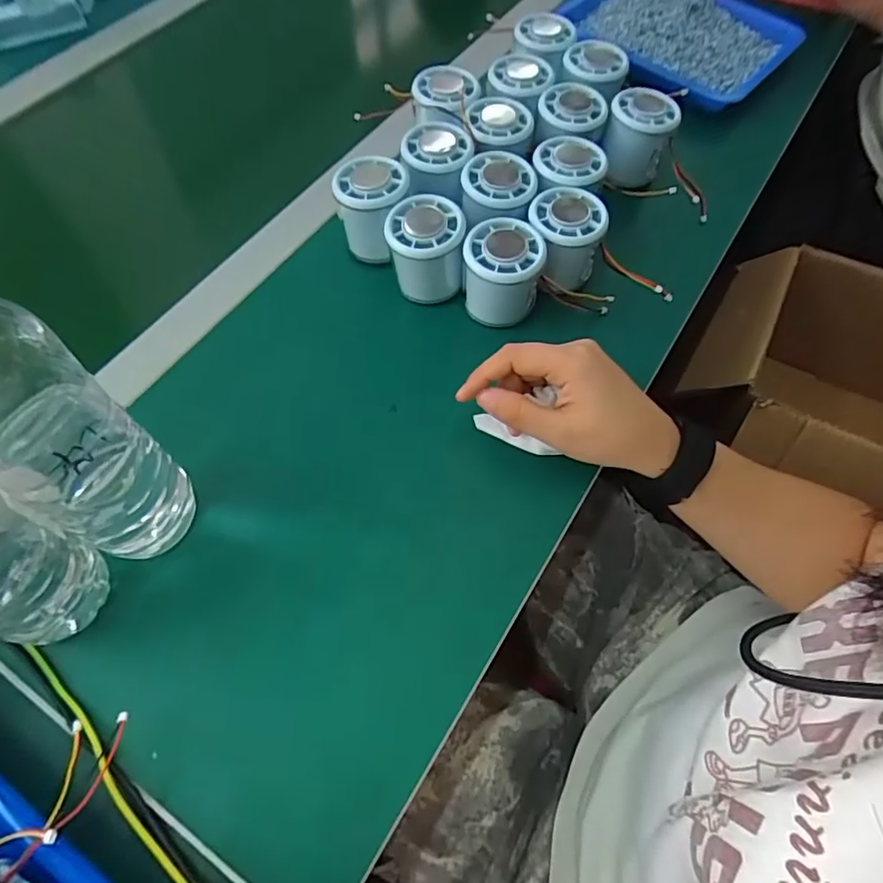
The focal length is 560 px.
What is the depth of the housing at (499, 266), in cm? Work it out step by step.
Edge pixels: (504, 217), (504, 328)
Actual span ≈ 8.1 cm
Span in pixels = 328 - 217 = 111 px
Distance from the camera = focal length * actual span / span in pixels = 560 * 8.1 / 111 = 40.9 cm
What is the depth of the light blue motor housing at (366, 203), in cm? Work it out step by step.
Edge pixels: (370, 156), (370, 264)
Actual span ≈ 8.7 cm
Span in pixels = 264 - 156 = 108 px
Distance from the camera = focal length * actual span / span in pixels = 560 * 8.7 / 108 = 45.1 cm
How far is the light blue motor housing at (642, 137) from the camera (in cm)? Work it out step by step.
Edge pixels: (640, 86), (640, 189)
Actual span ≈ 8.9 cm
Span in pixels = 189 - 86 = 103 px
Distance from the camera = focal length * actual span / span in pixels = 560 * 8.9 / 103 = 48.4 cm
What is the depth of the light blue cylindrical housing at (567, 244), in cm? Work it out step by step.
Edge pixels: (567, 186), (567, 290)
Actual span ≈ 7.9 cm
Span in pixels = 290 - 186 = 104 px
Distance from the camera = focal length * actual span / span in pixels = 560 * 7.9 / 104 = 42.5 cm
